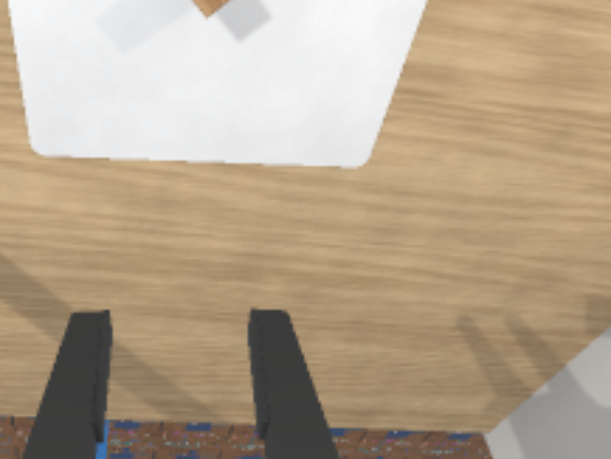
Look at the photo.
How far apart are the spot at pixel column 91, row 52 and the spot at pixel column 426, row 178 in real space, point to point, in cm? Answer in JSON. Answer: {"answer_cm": 28.2}
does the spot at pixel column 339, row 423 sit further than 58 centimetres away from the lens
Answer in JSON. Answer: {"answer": true}
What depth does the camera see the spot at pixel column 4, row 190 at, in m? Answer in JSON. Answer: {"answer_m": 0.433}
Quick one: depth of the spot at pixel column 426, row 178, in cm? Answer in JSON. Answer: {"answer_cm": 50.9}
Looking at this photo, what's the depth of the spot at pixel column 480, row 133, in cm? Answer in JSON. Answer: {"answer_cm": 48.7}
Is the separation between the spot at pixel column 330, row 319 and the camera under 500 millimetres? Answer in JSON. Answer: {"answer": false}
